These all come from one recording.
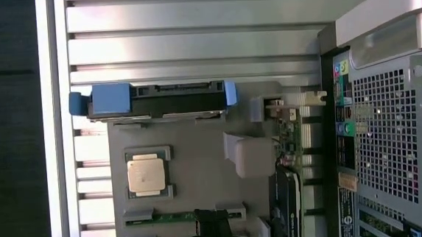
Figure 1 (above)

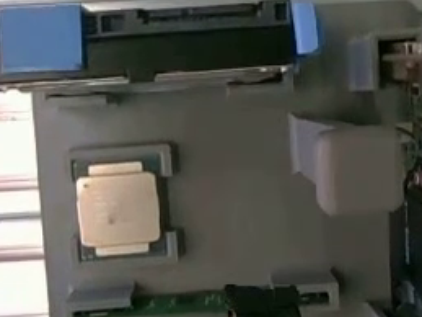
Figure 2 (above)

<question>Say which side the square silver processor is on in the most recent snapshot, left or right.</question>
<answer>left</answer>
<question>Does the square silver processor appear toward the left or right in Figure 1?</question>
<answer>left</answer>
